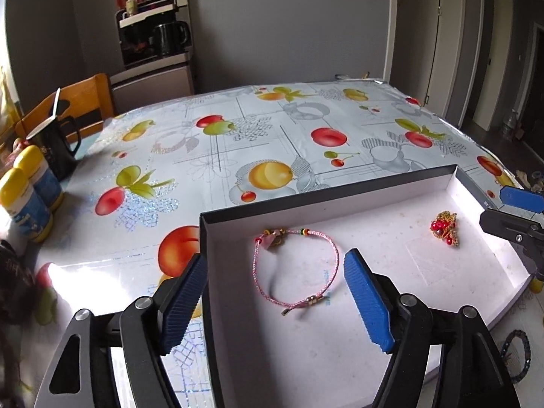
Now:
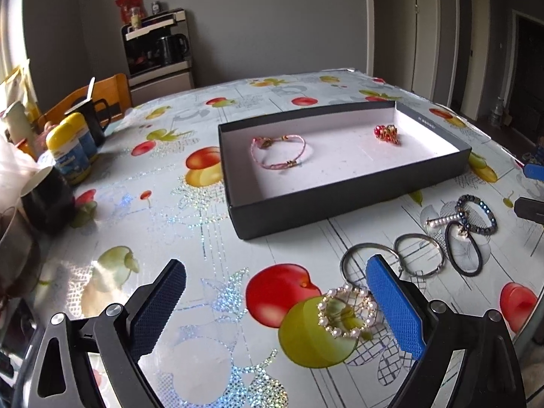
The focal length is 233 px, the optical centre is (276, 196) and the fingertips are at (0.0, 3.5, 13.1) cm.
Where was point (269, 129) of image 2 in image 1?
[282, 216]
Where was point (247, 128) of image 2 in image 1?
[248, 217]
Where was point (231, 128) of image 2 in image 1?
[221, 218]
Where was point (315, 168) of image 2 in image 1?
[351, 307]
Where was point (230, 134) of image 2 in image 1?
[220, 225]
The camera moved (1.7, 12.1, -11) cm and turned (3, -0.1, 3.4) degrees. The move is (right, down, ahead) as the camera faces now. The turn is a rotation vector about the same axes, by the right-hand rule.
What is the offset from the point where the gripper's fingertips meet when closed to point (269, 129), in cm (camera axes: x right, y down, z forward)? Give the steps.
Match in image 1: (282, 216)
Lens distortion: small
With the camera's turn undone = (282, 216) rotated by (-3, 0.1, -3.4) degrees = (284, 228)
Shift in y = 228 - 129 = 99 px
Pixels from centre = 228 - 196 = 32 px
Depth = (focal length × move down - pixels from centre × move ahead) / shift = (233 × 12.1 - 32 × (-11)) / 99 = (2819.3 - (-352)) / 99 = 3171.3 / 99 = 32.0 cm
Right of the camera ≈ -1.0 cm
Down from the camera ≈ -9.6 cm
Offset = (right, down, depth) - fingertips = (-1.0, -9.6, 32.0) - (0.0, 3.5, 13.1) = (-1.0, -13.1, 18.9) cm
Between the fingers? no
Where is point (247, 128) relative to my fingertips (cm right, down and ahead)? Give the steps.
Match in image 1: (248, 217)
Lens distortion: small
With the camera's turn undone = (248, 217) rotated by (-3, 0.1, -3.4) degrees = (250, 231)
Shift in y = 231 - 128 = 103 px
Pixels from centre = 231 - 196 = 35 px
Depth = (focal length × move down - pixels from centre × move ahead) / shift = (233 × 12.1 - 35 × (-11)) / 103 = (2819.3 - (-385)) / 103 = 3204.3 / 103 = 31.1 cm
Right of the camera ≈ -4.0 cm
Down from the camera ≈ -9.5 cm
Offset = (right, down, depth) - fingertips = (-4.0, -9.5, 31.1) - (0.0, 3.5, 13.1) = (-4.0, -13.0, 18.0) cm
Between the fingers? no
